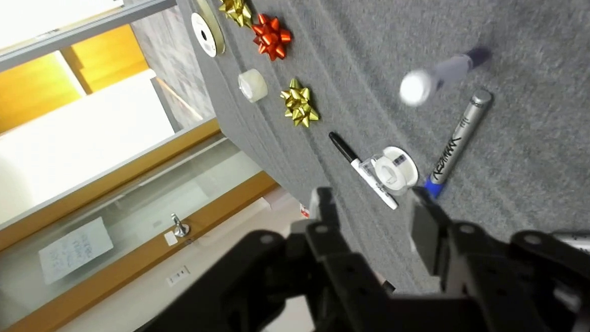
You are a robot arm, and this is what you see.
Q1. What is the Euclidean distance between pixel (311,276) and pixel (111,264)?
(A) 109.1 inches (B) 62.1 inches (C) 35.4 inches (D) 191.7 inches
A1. (A)

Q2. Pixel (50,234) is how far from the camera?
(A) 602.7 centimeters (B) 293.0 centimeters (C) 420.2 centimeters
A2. (B)

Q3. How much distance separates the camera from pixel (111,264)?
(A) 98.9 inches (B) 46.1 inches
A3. (A)

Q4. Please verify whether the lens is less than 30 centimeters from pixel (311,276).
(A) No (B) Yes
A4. (B)

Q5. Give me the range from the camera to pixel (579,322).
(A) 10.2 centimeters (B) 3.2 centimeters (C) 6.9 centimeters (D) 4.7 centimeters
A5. (A)

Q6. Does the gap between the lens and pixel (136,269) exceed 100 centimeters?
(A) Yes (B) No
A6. (A)

